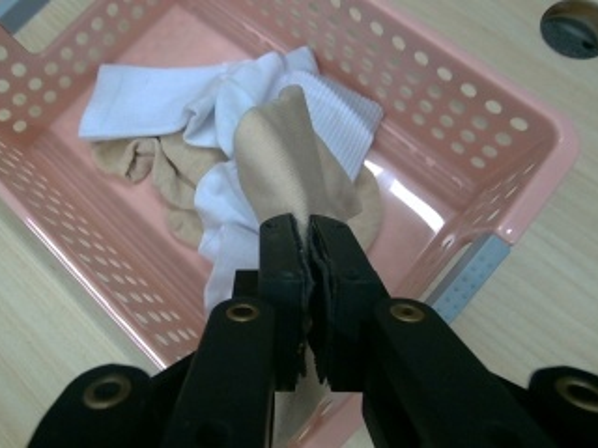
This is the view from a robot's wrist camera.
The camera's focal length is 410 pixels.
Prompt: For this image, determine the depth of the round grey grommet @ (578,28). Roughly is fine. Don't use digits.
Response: Three hundred thirteen millimetres.

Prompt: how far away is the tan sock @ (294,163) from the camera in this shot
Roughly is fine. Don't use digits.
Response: One hundred thirty-seven millimetres.

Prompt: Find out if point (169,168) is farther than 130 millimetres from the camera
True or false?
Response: True.

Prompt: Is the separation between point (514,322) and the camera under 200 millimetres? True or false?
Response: False.

